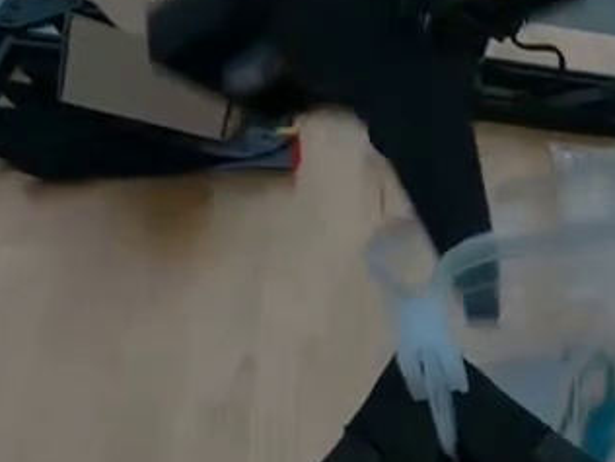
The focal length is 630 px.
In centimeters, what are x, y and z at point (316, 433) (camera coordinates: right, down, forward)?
(0.6, 11.9, 36.4)

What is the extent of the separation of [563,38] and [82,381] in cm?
58.4

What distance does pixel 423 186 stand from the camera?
13.5 centimetres

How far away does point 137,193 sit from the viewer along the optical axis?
469 millimetres

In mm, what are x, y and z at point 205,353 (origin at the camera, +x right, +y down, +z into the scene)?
(-61, 76, 391)

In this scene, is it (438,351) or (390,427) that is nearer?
(390,427)

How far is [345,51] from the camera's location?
14.0 centimetres

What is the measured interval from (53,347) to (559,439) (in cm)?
36.5

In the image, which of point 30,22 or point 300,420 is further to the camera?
point 30,22

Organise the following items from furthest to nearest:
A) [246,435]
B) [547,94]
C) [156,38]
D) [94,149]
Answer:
[547,94] > [94,149] > [246,435] > [156,38]

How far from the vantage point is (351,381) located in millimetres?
388

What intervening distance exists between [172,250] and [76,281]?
2.47 inches

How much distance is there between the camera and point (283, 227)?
46.4 cm

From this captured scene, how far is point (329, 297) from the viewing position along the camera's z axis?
1.404 feet

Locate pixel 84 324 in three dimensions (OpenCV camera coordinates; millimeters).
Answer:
(-134, 57, 396)

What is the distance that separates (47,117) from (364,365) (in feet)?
0.947

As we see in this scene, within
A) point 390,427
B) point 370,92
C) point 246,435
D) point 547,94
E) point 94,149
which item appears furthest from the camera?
point 547,94

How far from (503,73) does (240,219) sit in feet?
0.987

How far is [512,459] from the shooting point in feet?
0.213

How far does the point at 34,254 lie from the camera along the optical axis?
42.5 centimetres

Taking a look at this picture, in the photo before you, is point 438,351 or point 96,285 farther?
point 96,285

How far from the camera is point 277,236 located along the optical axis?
458 millimetres

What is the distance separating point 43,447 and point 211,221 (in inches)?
7.21
